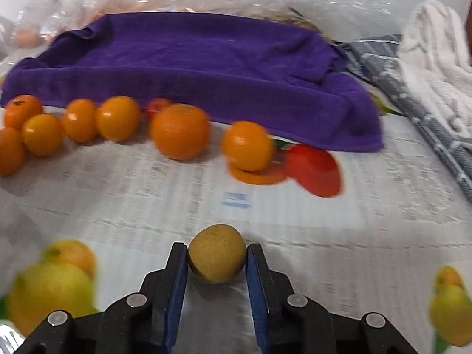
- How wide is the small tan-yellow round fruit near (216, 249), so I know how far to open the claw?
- 2.4 centimeters
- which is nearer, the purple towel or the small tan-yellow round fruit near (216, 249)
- the small tan-yellow round fruit
